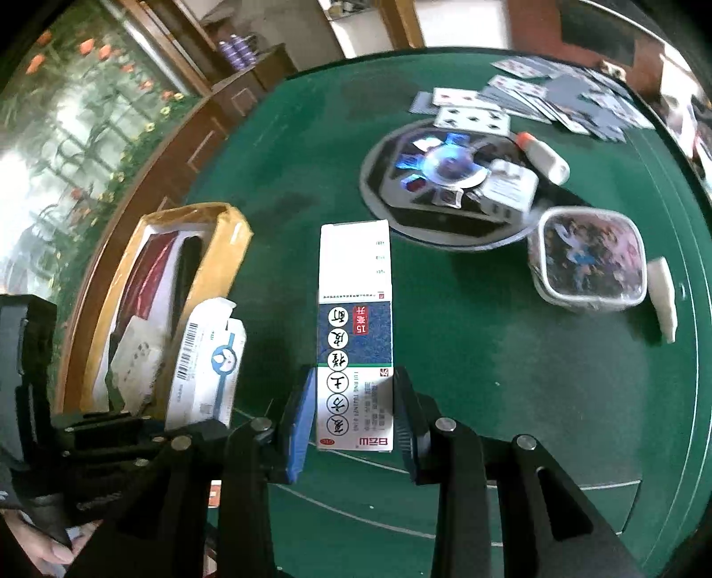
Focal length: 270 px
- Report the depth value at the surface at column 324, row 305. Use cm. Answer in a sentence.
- The surface at column 324, row 305 is at a depth of 12.7 centimeters.
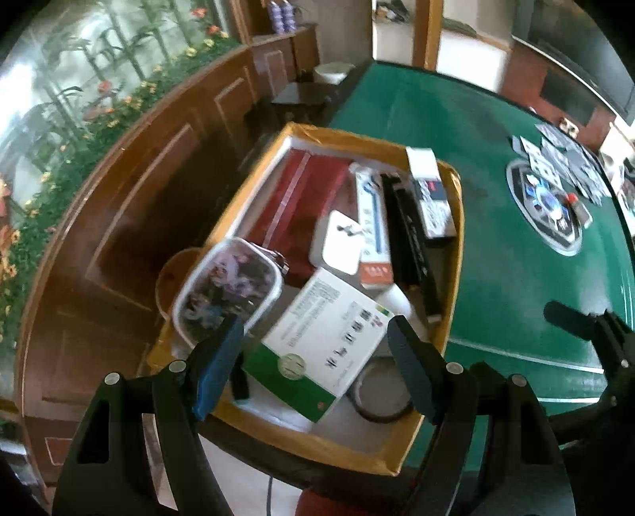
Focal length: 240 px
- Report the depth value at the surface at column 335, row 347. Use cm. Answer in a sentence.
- The surface at column 335, row 347 is at a depth of 16.9 centimeters.
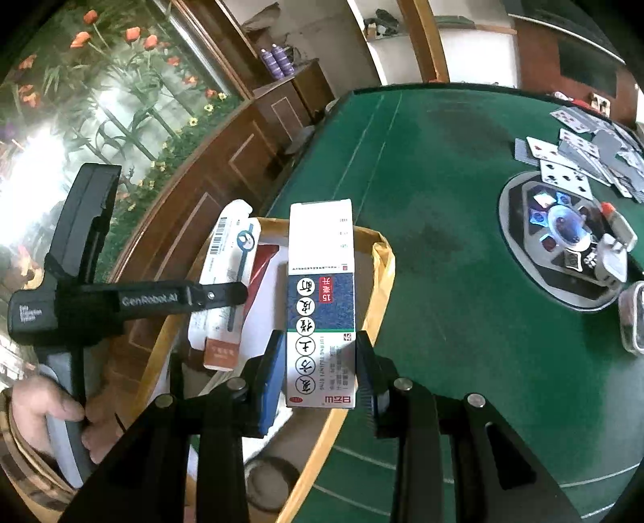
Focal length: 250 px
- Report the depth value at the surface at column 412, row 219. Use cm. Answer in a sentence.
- The surface at column 412, row 219 is at a depth of 25.9 centimeters.
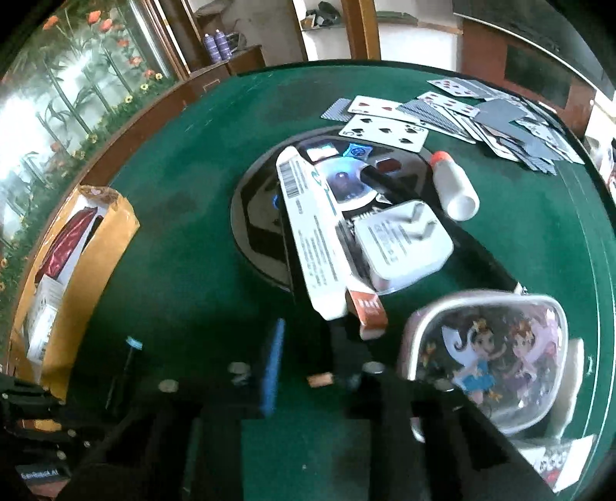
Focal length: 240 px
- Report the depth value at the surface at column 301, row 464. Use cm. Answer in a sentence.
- The surface at column 301, row 464 is at a depth of 9.4 centimeters.
